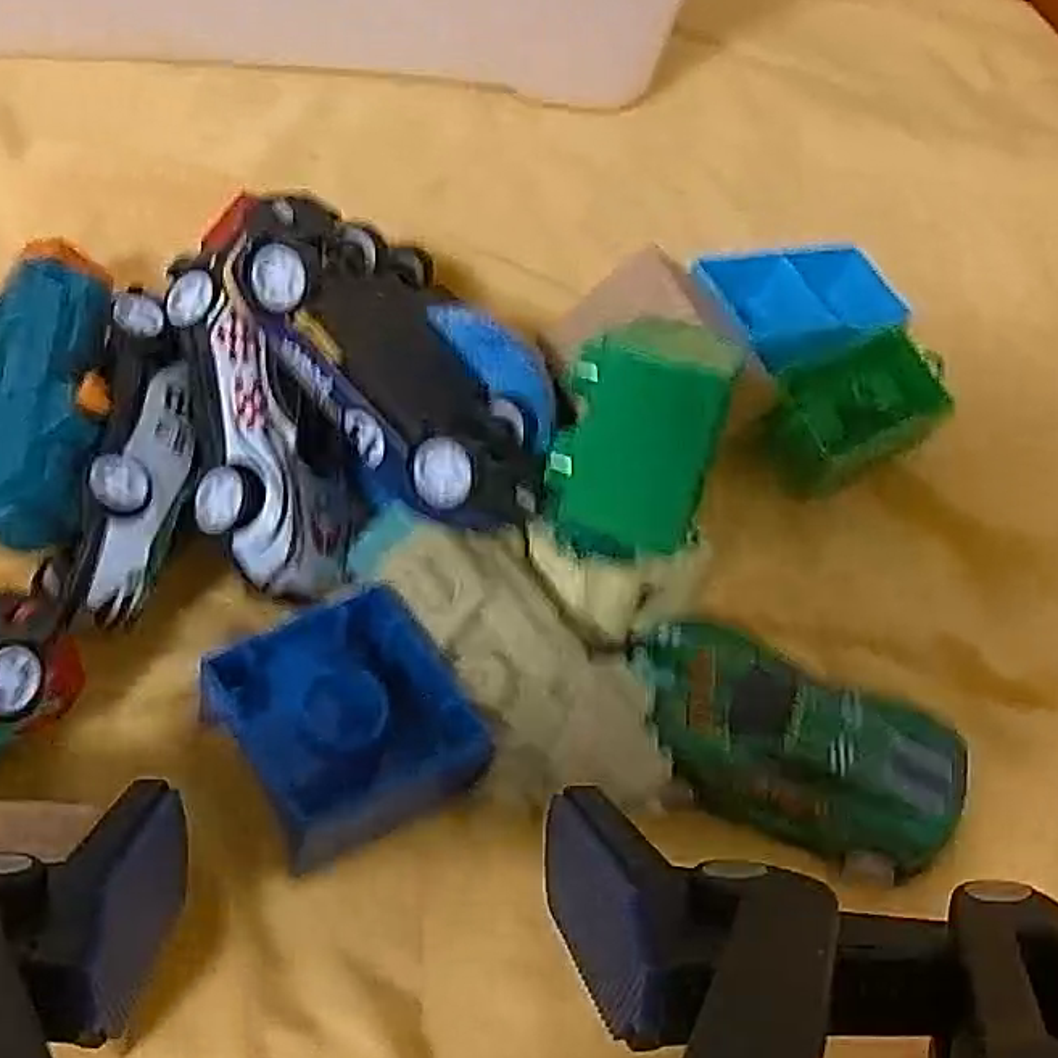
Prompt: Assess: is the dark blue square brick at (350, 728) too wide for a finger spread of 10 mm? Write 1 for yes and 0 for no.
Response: 1

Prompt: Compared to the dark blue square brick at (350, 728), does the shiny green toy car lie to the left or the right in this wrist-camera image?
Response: right

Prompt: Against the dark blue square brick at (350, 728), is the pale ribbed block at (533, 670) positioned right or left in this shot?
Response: right

